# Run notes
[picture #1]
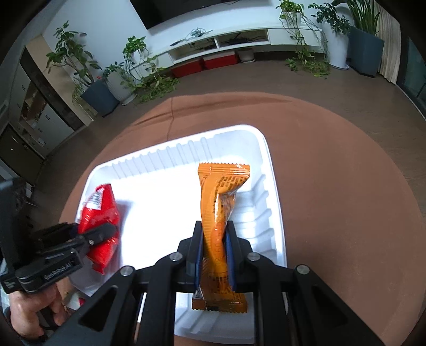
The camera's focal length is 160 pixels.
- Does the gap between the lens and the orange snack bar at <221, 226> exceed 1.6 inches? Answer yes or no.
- Yes
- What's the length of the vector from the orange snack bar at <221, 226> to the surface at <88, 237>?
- 5.5 inches
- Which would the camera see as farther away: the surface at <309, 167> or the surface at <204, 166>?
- The surface at <309, 167>
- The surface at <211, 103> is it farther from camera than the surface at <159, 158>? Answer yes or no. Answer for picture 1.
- Yes
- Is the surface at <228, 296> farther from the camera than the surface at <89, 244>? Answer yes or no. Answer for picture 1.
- No
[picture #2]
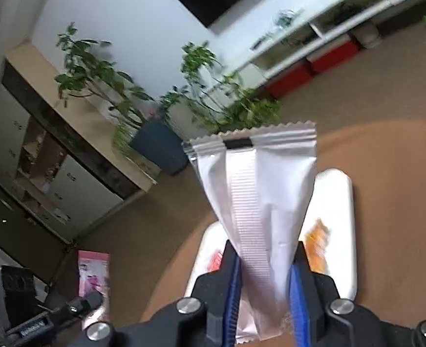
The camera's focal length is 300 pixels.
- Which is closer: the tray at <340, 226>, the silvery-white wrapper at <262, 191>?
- The silvery-white wrapper
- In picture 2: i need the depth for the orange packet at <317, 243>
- 11.8 inches
